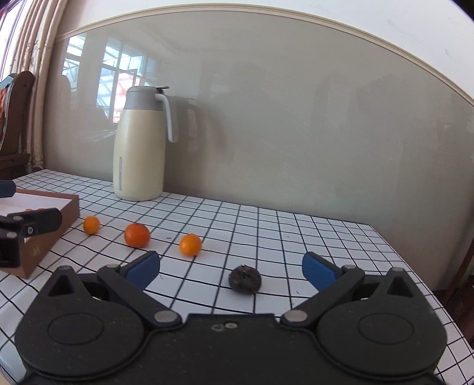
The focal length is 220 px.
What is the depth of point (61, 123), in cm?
61.5
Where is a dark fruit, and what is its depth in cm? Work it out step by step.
Pixel: (245, 279)
Edge pixels: (228, 275), (261, 285)
Size in the image = √((261 − 228)² + (285 − 275)²) = 34 px
Physical size ≈ 4.4 cm
Depth = focal length × physical size / size in the image = 220 × 4.4 / 34 = 28.5 cm
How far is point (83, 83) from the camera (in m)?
0.562
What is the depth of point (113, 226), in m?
0.376
